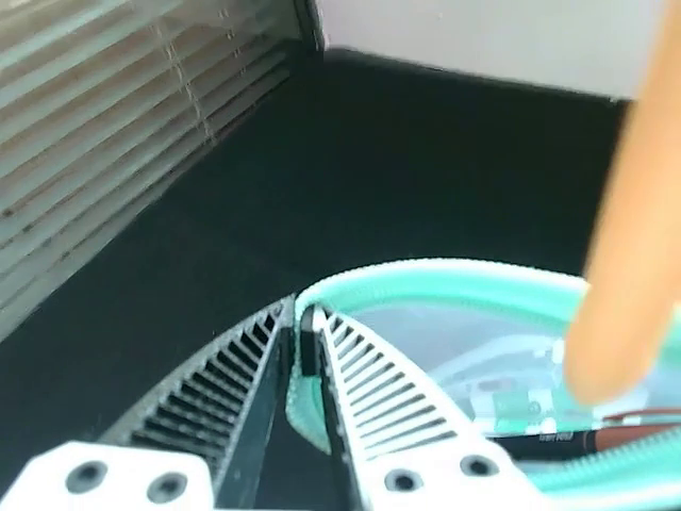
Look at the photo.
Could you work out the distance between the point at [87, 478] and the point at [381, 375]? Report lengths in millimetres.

52 mm

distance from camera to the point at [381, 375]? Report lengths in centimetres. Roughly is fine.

10 cm

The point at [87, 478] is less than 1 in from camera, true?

no

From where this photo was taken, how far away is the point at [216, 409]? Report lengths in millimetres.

91 mm

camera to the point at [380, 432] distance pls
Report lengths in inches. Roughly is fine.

3 in

